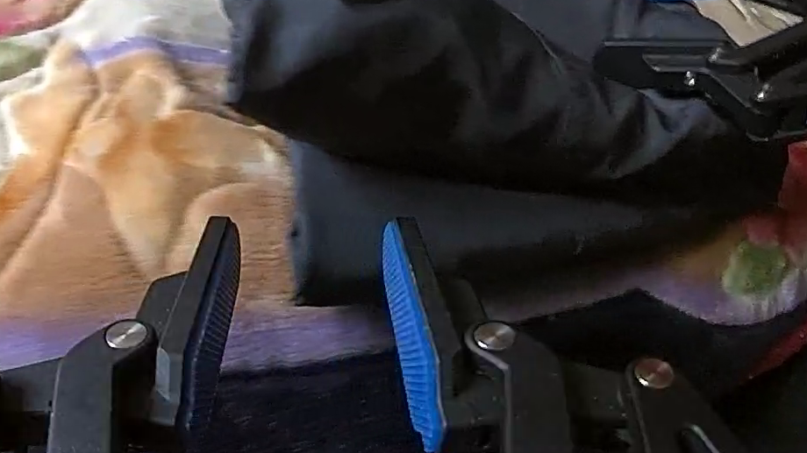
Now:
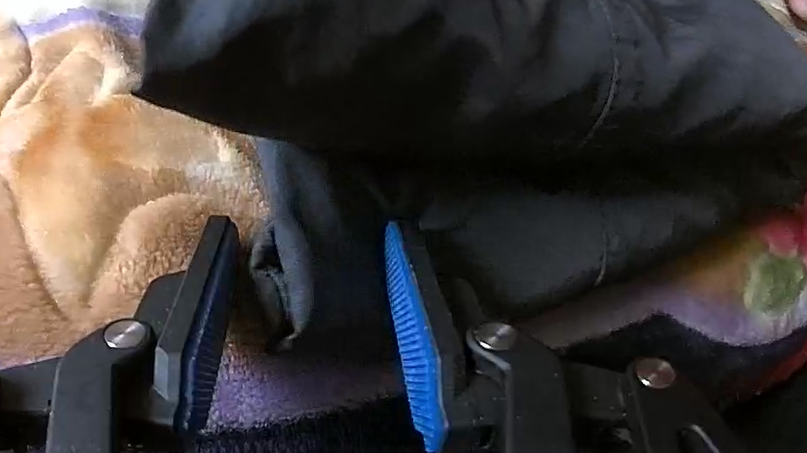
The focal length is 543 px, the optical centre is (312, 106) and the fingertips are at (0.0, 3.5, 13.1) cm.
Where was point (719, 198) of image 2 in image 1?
[691, 190]
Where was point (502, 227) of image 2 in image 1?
[494, 211]
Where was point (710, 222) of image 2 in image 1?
[683, 211]
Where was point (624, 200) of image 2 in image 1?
[600, 190]
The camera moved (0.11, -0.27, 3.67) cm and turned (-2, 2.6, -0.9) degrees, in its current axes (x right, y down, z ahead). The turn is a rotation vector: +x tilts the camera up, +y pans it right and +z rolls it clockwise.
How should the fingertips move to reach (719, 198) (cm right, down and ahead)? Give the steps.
In image 1: (691, 190)
Lens distortion: too large to triangulate
Estimated depth ≈ 14.4 cm
Right of the camera ≈ 13.8 cm
Down from the camera ≈ 3.1 cm
Offset = (right, down, depth) − fingertips = (13.8, 3.1, 14.4) − (0.0, 3.5, 13.1) = (13.8, -0.4, 1.3) cm
Between the fingers? no
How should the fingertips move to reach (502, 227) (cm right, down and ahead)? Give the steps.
In image 1: (494, 211)
Lens distortion: small
Corrected for the turn = (494, 211) rotated by (2, -2.6, 0.9) degrees = (464, 193)
Shift in x = 464 − 502 = -38 px
Pixels from centre = 464 − 312 = 152 px
Depth = (focal length × move right − pixels from centre × move ahead) / shift = (543 × 0.11 − 152 × 3.67) / (-38) = (59.73 − 557.84) / (-38) = -498.11 / (-38) = 13.1 cm
Right of the camera ≈ 4.9 cm
Down from the camera ≈ 3.1 cm
Offset = (right, down, depth) − fingertips = (4.9, 3.1, 13.1) − (0.0, 3.5, 13.1) = (4.9, -0.4, 0.0) cm
Between the fingers? maybe
